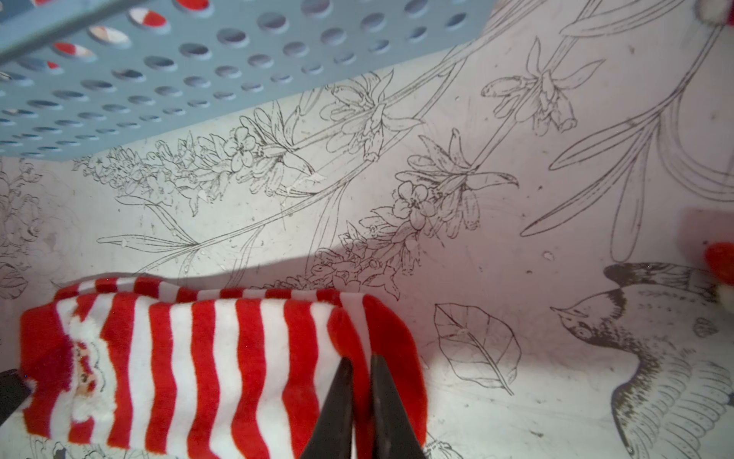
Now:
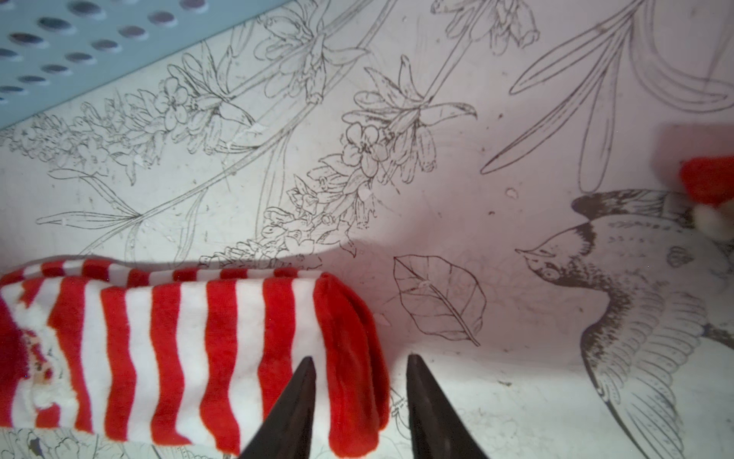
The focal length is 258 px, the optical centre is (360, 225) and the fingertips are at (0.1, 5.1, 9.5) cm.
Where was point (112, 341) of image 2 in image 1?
[156, 355]
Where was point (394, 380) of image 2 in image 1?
[429, 421]
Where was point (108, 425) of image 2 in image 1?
[149, 436]
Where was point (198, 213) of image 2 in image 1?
[253, 247]
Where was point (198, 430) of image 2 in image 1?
[229, 449]
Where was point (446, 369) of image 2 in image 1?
[479, 415]
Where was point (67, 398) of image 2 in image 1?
[104, 412]
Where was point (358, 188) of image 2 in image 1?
[405, 238]
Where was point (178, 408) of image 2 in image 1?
[212, 425]
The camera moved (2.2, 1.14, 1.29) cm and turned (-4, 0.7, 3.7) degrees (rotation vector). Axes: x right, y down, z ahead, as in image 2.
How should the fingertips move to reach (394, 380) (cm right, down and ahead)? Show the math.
In image 1: (429, 421)
Lens distortion: small
Corrected for the turn = (429, 421) rotated by (4, -0.7, -3.7) degrees = (434, 389)
Disparity in x = 434 - 394 = 40 px
Pixels from centre = 434 - 360 = 74 px
Depth = (focal length × move right - pixels from centre × move ahead) / disparity = (258 × 2.2 - 74 × 1.29) / 40 = (567.6 - 95.46) / 40 = 472.14 / 40 = 11.8 cm
Right of the camera ≈ 1.6 cm
Down from the camera ≈ 6.6 cm
From the fingertips = (right, down, depth) - fingertips = (1.6, 6.6, 11.8) - (0.1, 5.1, 9.5) = (1.5, 1.5, 2.3) cm
Is that point where the fingertips would close? no
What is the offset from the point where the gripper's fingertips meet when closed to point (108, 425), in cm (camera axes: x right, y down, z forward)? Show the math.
In image 1: (149, 436)
Lens distortion: small
Corrected for the turn = (149, 436) rotated by (4, -0.7, -3.7) degrees = (168, 422)
Disparity in x = 168 - 108 = 60 px
Pixels from centre = 168 - 360 = -192 px
Depth = (focal length × move right - pixels from centre × move ahead) / disparity = (258 × 2.2 - (-192) × 1.29) / 60 = (567.6 - (-247.68)) / 60 = 815.28 / 60 = 13.6 cm
Right of the camera ≈ -13.3 cm
Down from the camera ≈ 9.8 cm
From the fingertips = (right, down, depth) - fingertips = (-13.3, 9.8, 13.6) - (0.1, 5.1, 9.5) = (-13.4, 4.7, 4.1) cm
Is that point where the fingertips would close? no
